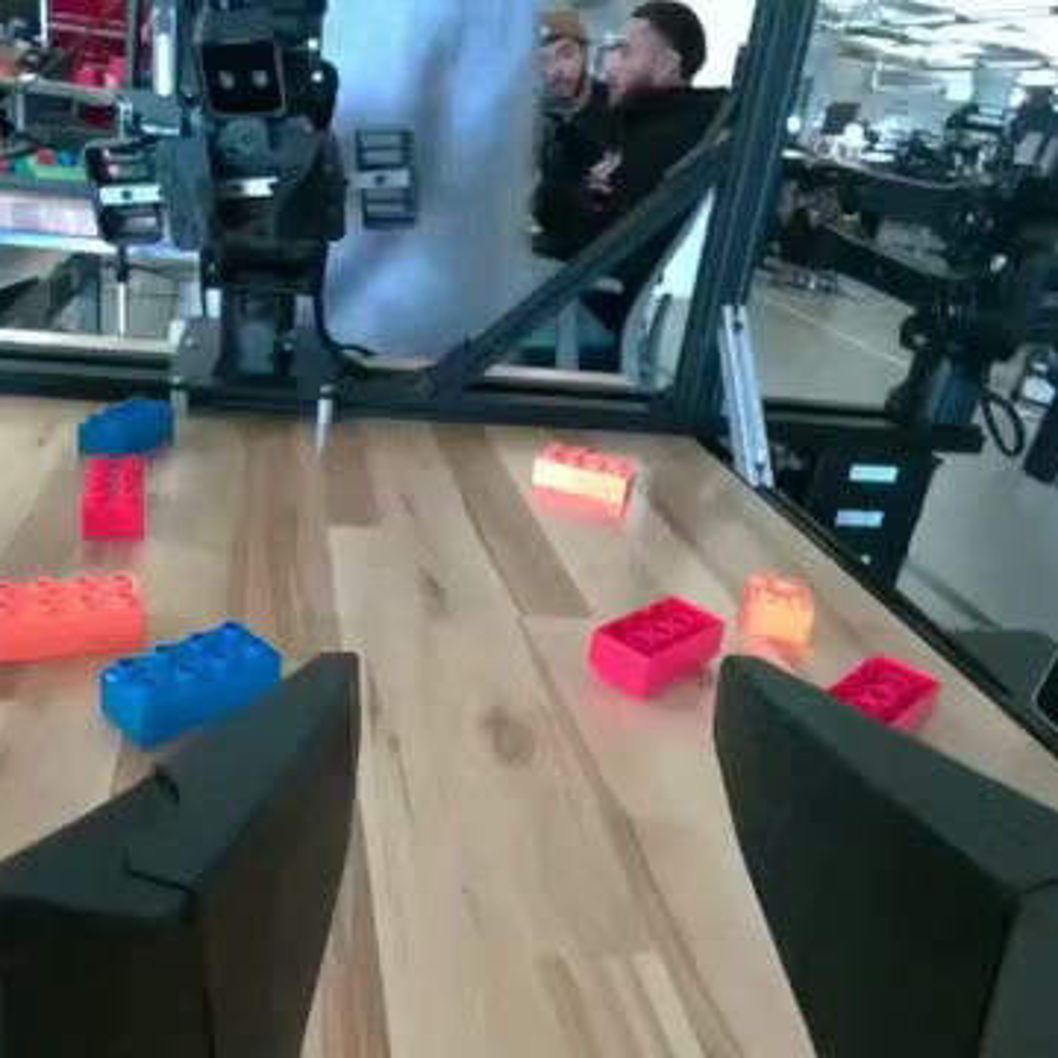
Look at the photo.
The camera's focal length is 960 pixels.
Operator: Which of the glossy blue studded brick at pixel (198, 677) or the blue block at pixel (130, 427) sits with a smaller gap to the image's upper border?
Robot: the blue block
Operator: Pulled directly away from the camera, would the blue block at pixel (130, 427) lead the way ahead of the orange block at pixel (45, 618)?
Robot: yes
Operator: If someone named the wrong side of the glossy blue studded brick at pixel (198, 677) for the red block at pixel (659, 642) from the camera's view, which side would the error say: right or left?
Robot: left
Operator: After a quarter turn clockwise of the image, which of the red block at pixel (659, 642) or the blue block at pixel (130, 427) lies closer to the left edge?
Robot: the red block
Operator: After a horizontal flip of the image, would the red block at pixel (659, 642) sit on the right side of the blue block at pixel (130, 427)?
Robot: no
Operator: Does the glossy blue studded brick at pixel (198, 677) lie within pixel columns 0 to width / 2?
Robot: yes
